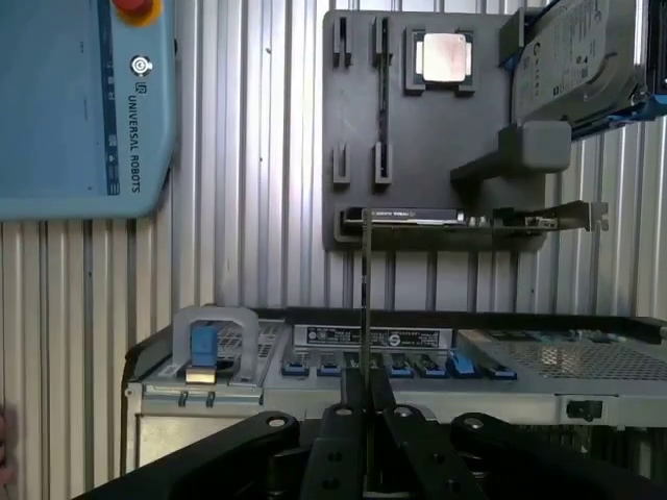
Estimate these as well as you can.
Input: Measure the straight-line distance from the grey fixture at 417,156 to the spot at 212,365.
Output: 25.7cm
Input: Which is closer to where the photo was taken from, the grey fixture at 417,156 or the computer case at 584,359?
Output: the computer case
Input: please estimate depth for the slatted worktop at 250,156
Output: 37.6cm
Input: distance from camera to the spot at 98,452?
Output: 38.1cm
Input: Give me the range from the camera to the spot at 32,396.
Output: 37.7cm
